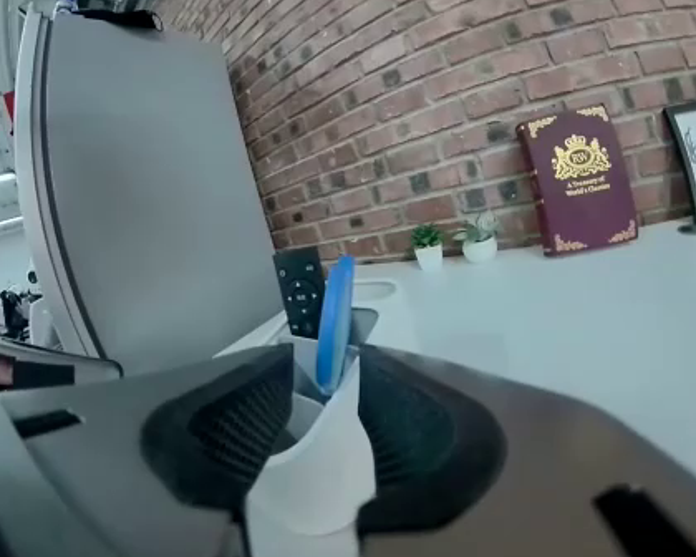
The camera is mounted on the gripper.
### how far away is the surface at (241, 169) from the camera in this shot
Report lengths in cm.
around 60.2 centimetres

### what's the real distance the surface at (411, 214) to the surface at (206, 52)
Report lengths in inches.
around 29.2 inches

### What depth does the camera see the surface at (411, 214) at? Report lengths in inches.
around 21.4 inches

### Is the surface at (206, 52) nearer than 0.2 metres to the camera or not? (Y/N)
N

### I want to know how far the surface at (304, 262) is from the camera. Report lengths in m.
around 0.197 metres

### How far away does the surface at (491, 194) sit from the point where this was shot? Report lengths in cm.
around 44.6 centimetres

